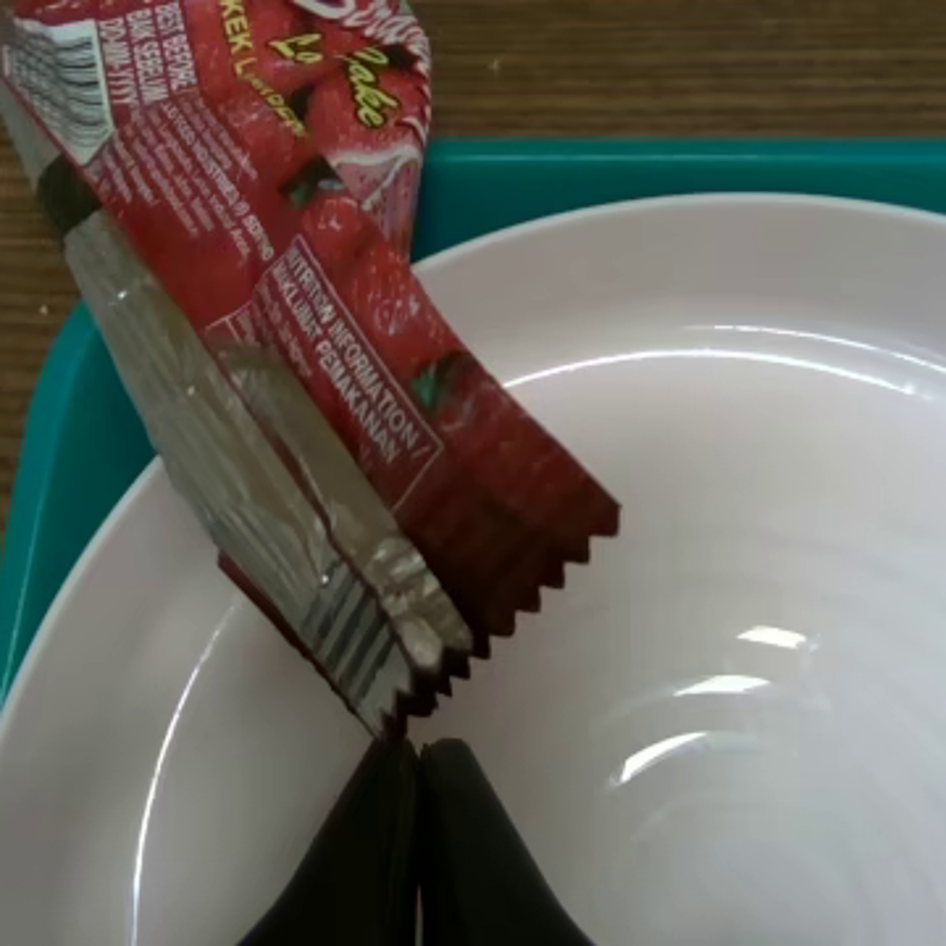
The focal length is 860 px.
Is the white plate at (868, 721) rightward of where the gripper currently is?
yep
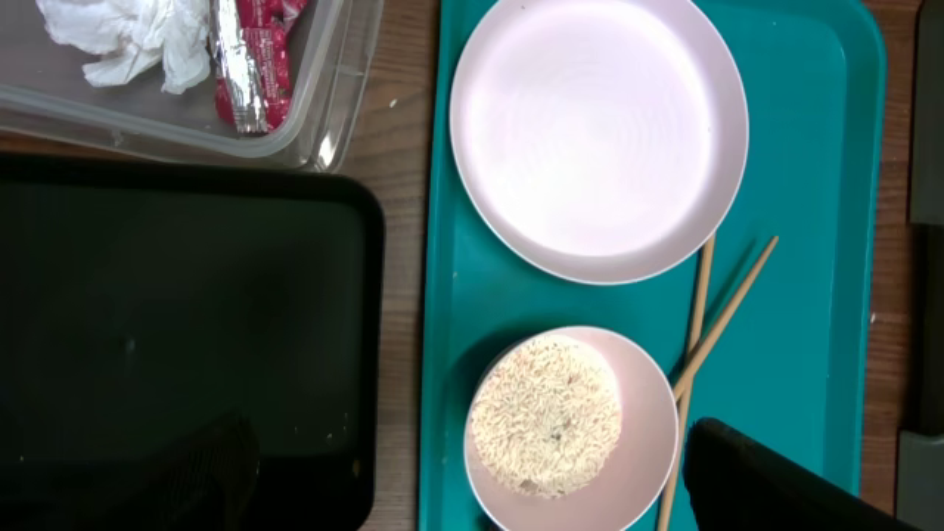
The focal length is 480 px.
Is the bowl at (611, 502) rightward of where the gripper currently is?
yep
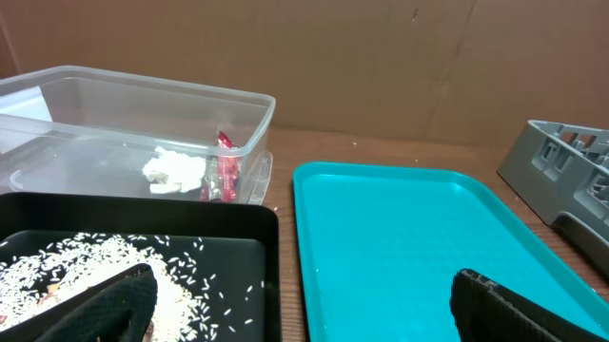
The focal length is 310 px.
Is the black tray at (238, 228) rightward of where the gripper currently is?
nope
